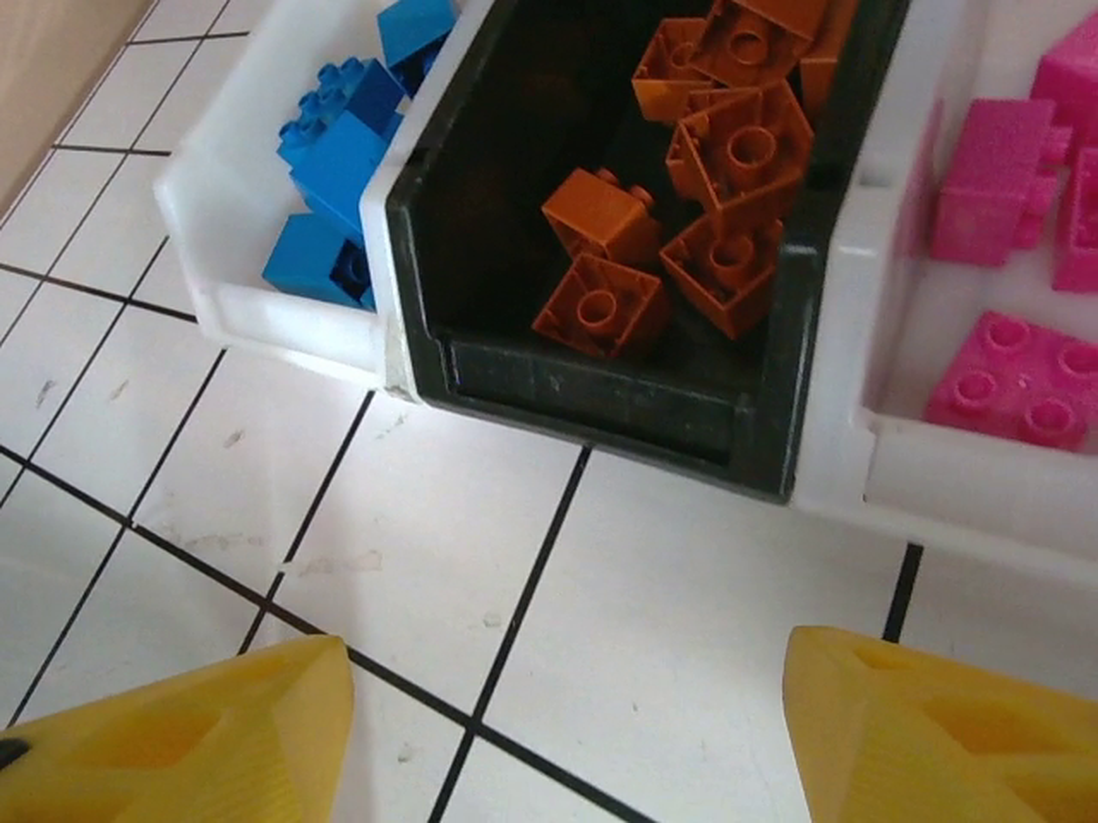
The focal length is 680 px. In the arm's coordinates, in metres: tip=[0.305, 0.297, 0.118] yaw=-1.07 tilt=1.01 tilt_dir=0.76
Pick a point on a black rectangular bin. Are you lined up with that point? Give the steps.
Black rectangular bin: pixel (539, 103)
Going straight down, the gripper lands at: (716, 721)
Offset right in the picture ≈ -0.022 m
Offset up in the picture ≈ 0.185 m
Picture right, in the arm's axes = (cos(yaw), sin(yaw)) = (cos(-1.07), sin(-1.07)) = (0.480, -0.877)
Picture up, in the arm's axes = (-sin(yaw), cos(yaw)) = (0.877, 0.480)
Move = offset right * picture right + offset up * picture up = -0.022 * (0.480, -0.877) + 0.185 * (0.877, 0.480) = (0.152, 0.108) m
Goal = tip + move = (0.305, 0.297) + (0.152, 0.108) = (0.457, 0.405) m
Length of the move = sqrt(0.152^2 + 0.108^2) = 0.186 m
Lined up (within 0.02 m)? 0.186 >= 0.02, so no
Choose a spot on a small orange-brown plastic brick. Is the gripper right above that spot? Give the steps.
Small orange-brown plastic brick: pixel (608, 309)
Going straight down, the gripper lands at: (716, 721)
Offset right in the picture ≈ -0.013 m
Offset up in the picture ≈ 0.120 m
Picture right, in the arm's axes = (cos(yaw), sin(yaw)) = (cos(-1.07), sin(-1.07)) = (0.480, -0.877)
Picture up, in the arm's axes = (-sin(yaw), cos(yaw)) = (0.877, 0.480)
Move = offset right * picture right + offset up * picture up = -0.013 * (0.480, -0.877) + 0.120 * (0.877, 0.480) = (0.099, 0.069) m
Goal = tip + move = (0.305, 0.297) + (0.099, 0.069) = (0.404, 0.366) m
Length of the move = sqrt(0.099^2 + 0.069^2) = 0.121 m
Lined up (within 0.02 m)? 0.121 >= 0.02, so no
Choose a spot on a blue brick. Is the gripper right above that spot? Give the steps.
Blue brick: pixel (333, 175)
Going straight down, the gripper lands at: (716, 721)
Offset right in the picture ≈ -0.101 m
Offset up in the picture ≈ 0.181 m
Picture right, in the arm's axes = (cos(yaw), sin(yaw)) = (cos(-1.07), sin(-1.07)) = (0.480, -0.877)
Picture up, in the arm's axes = (-sin(yaw), cos(yaw)) = (0.877, 0.480)
Move = offset right * picture right + offset up * picture up = -0.101 * (0.480, -0.877) + 0.181 * (0.877, 0.480) = (0.110, 0.175) m
Goal = tip + move = (0.305, 0.297) + (0.110, 0.175) = (0.415, 0.472) m
Length of the move = sqrt(0.110^2 + 0.175^2) = 0.207 m
Lined up (within 0.02 m)? 0.207 >= 0.02, so no
